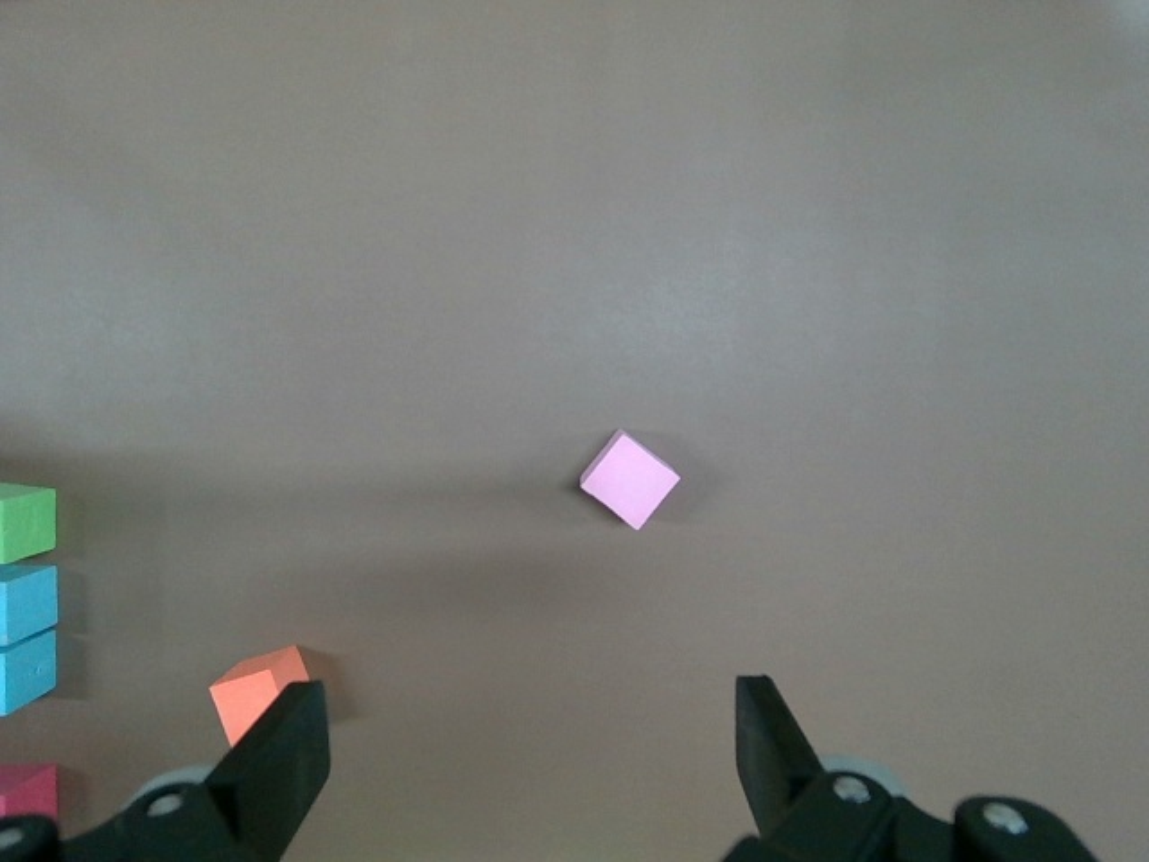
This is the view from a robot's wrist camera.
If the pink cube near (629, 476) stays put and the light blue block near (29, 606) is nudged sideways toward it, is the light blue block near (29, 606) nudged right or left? right
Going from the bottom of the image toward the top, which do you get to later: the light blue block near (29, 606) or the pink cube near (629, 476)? the pink cube
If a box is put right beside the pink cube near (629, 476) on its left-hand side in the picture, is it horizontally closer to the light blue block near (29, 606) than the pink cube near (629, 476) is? yes
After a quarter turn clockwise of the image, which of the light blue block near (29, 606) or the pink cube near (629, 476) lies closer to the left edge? the light blue block
